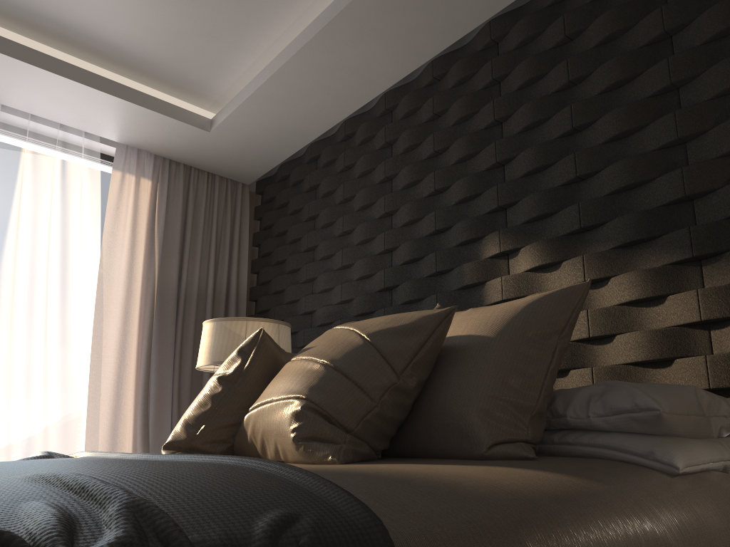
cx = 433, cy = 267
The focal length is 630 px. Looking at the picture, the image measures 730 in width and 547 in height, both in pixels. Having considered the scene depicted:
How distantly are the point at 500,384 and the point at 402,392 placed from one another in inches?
9.9

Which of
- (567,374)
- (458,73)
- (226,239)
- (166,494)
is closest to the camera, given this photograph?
(166,494)

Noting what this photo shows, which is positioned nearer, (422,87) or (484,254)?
(484,254)

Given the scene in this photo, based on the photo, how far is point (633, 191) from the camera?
2.16 m

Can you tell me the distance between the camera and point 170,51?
3.35 meters

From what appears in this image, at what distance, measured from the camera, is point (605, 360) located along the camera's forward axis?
7.05ft

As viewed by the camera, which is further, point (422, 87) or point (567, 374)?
point (422, 87)

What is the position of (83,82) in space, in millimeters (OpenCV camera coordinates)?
(-1853, -977, 3320)

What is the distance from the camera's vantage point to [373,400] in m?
1.56

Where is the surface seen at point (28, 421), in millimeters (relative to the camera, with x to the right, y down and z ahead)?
(-2173, 825, 3356)

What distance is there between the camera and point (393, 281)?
10.2 ft

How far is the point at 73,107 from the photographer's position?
139 inches

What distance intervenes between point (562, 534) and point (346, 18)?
2469mm

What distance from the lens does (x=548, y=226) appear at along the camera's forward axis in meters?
2.43

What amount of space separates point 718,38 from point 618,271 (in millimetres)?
811

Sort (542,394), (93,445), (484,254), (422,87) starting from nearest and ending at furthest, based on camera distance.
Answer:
(542,394) < (484,254) < (422,87) < (93,445)

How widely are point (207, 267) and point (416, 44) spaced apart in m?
2.25

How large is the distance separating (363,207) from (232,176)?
155cm

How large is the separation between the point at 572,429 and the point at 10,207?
3.31 meters

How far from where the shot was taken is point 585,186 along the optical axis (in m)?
2.33

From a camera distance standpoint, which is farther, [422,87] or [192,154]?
[192,154]

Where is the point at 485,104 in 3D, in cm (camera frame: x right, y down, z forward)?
(23, -73, 282)

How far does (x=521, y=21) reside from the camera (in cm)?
267
